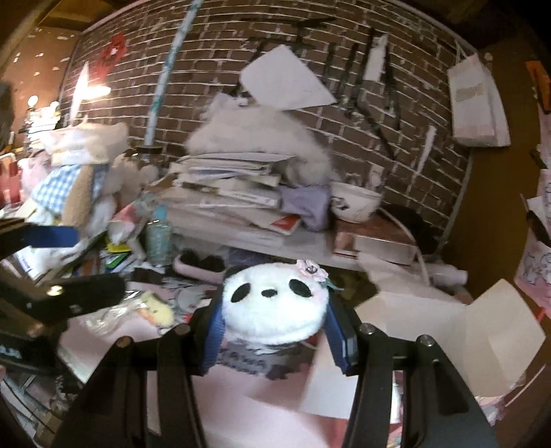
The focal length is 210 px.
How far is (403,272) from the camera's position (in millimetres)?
327

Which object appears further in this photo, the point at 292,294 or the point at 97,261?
the point at 97,261

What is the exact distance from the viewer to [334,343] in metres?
0.078

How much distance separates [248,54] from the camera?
0.525 metres

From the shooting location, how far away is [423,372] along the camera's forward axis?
48 mm

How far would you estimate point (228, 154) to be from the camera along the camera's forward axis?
43.7 cm

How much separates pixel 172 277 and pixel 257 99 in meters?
0.578

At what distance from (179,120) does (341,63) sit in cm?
60.1

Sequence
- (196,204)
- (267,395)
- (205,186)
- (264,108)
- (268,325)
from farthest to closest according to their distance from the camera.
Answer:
1. (264,108)
2. (205,186)
3. (196,204)
4. (267,395)
5. (268,325)

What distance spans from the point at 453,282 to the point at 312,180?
1.411 feet

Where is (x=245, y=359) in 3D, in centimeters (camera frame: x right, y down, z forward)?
(-3.8, 16.3, 23.6)

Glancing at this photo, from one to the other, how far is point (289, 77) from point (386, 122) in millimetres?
343

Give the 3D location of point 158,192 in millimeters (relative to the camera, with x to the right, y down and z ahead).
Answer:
(-274, -97, 434)

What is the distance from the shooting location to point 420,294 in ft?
0.658

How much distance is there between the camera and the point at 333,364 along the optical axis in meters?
0.165

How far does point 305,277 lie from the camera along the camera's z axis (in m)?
0.106

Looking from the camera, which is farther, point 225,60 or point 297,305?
point 225,60
